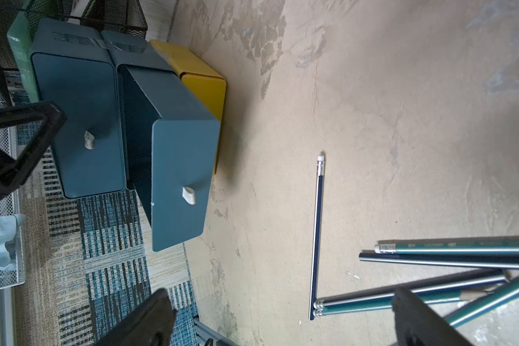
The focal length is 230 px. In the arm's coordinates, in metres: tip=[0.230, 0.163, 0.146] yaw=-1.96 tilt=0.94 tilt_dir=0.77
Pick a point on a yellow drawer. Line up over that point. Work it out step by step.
Yellow drawer: pixel (202, 76)
Going straight down, the gripper lands at: (421, 229)
Gap right in the picture ≈ -0.299 m
Gap up in the picture ≈ 0.151 m
Picture right, in the arm's axes = (cos(yaw), sin(yaw)) = (cos(-1.96), sin(-1.96)) = (-0.379, -0.925)
Picture up, in the arm's axes = (-sin(yaw), cos(yaw)) = (0.925, -0.379)
Move = gap right × picture right + gap up × picture up = -0.299 × (-0.379, -0.925) + 0.151 × (0.925, -0.379) = (0.253, 0.219) m
Target = tip + move = (0.230, 0.163) + (0.253, 0.219) = (0.483, 0.382) m
Length of the move = √(0.253² + 0.219²) = 0.335 m
Already lined up (within 0.02 m)? 0.335 ≥ 0.02, so no
